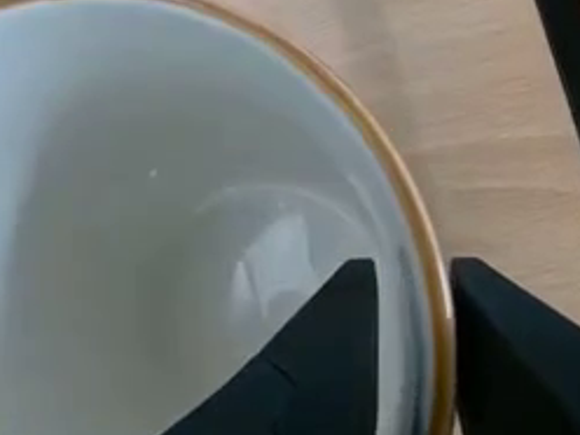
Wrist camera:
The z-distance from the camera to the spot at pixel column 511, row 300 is 89 millimetres.
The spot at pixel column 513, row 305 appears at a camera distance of 88 millimetres.
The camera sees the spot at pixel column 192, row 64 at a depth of 110 millimetres.
